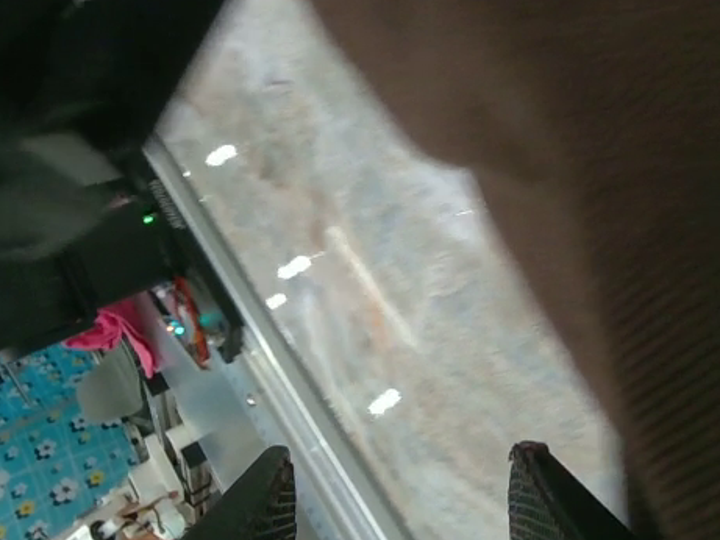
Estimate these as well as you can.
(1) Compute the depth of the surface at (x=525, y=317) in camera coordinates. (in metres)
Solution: 0.156 metres.
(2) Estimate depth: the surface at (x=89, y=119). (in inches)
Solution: 3.3 inches.
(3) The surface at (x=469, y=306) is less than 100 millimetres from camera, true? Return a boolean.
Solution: False
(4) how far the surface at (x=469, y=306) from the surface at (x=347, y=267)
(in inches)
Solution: 2.7 inches.
